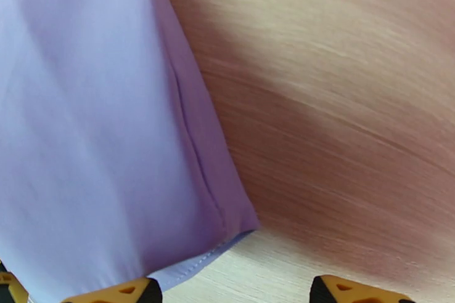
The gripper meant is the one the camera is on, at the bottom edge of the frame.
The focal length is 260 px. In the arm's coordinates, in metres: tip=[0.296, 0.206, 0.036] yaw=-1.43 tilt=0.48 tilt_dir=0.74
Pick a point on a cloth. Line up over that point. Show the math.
Cloth: pixel (110, 185)
Going straight down, the gripper lands at: (254, 259)
Offset right in the image ≈ -0.083 m
Offset up in the image ≈ 0.033 m
Image right, in the arm's axes = (cos(yaw), sin(yaw)) = (cos(-1.43), sin(-1.43)) = (0.140, -0.990)
Image up, in the arm's axes = (-sin(yaw), cos(yaw)) = (0.990, 0.140)
Move = offset right × image right + offset up × image up = -0.083 × (0.140, -0.990) + 0.033 × (0.990, 0.140) = (0.021, 0.087) m
New position = tip + move = (0.296, 0.206) + (0.021, 0.087) = (0.317, 0.293) m
Distance to move = √(0.021² + 0.087²) = 0.089 m
Lined up before the move (within 0.02 m)? 0.089 ≥ 0.02, so no
